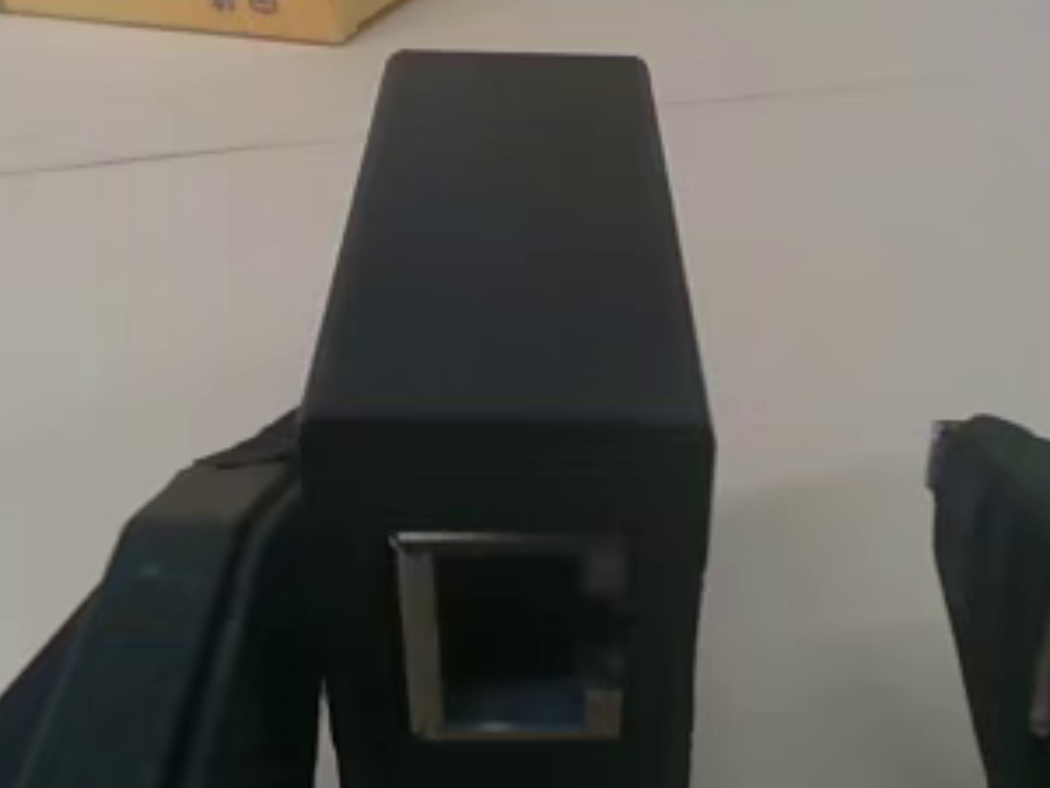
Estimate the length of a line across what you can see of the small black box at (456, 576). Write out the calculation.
Real span: about 2.1 cm
Edge pixels: (316, 576), (701, 576)
Span in the image = 701 - 316 = 385 px
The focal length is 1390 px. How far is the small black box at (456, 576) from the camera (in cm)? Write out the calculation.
Distance from the camera = focal length * real span / span in the image = 1390 * 2.1 / 385 = 7.6 cm
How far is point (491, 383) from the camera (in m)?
0.076
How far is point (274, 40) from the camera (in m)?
0.290
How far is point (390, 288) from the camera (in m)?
0.087
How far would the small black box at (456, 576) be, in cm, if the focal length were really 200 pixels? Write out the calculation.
Distance from the camera = focal length * real span / span in the image = 200 * 2.1 / 385 = 1.1 cm
